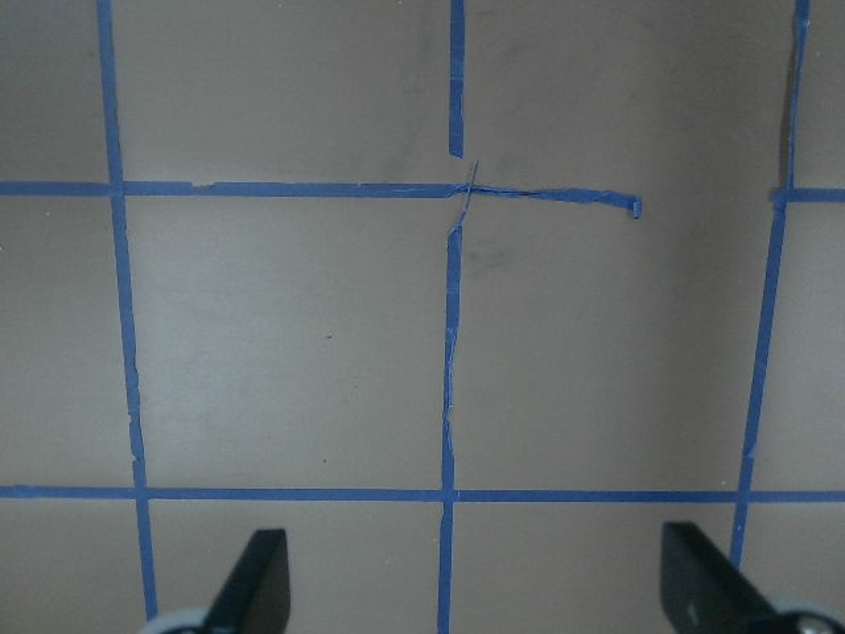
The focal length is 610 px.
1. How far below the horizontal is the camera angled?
78°.
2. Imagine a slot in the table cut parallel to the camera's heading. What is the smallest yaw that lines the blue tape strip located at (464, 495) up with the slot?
89°.
